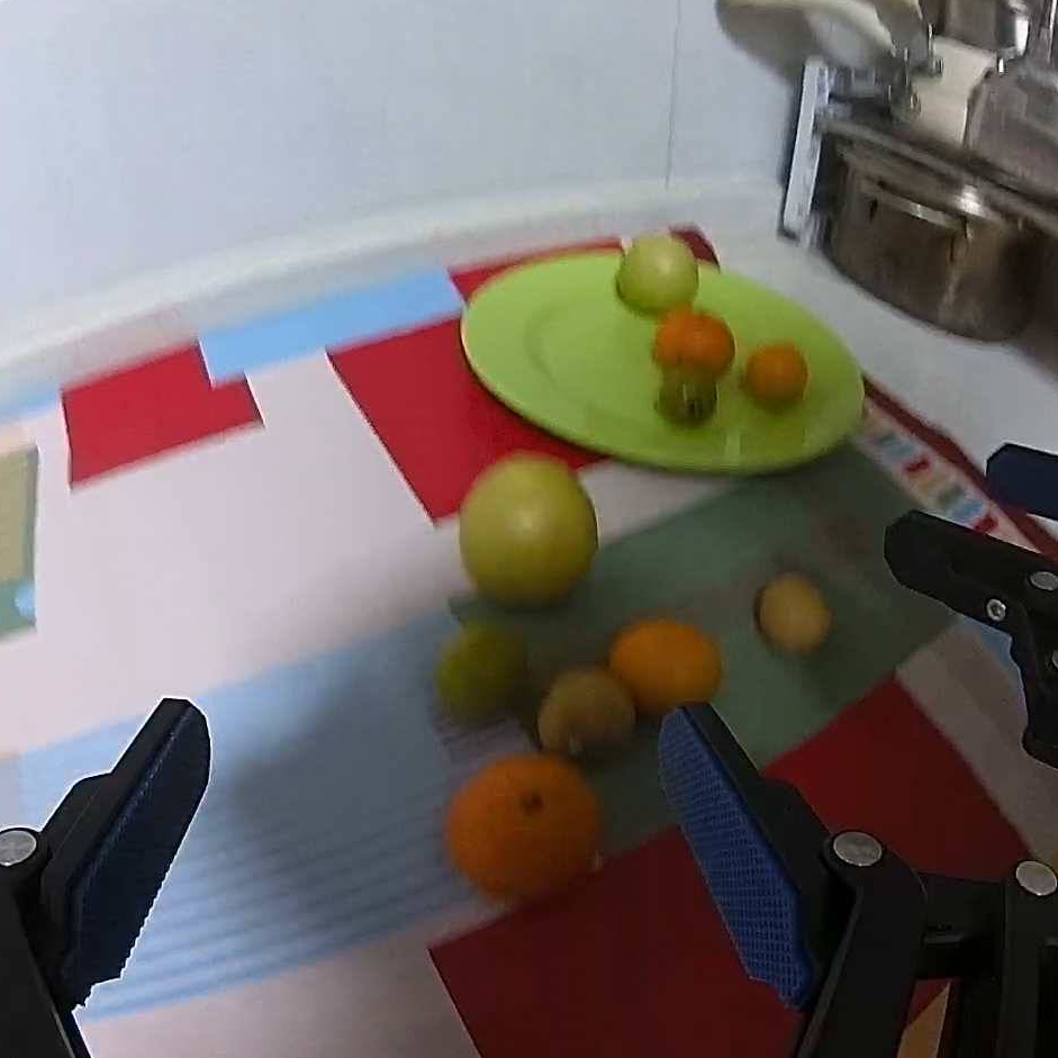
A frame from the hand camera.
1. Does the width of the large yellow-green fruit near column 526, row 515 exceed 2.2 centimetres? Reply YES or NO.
YES
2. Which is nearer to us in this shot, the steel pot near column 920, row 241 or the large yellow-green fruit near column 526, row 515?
the large yellow-green fruit
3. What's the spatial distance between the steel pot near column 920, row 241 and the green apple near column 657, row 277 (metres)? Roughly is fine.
roughly 0.22 metres
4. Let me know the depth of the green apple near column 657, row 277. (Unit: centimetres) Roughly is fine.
roughly 37 centimetres
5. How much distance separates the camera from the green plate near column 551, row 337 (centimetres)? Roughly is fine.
roughly 37 centimetres
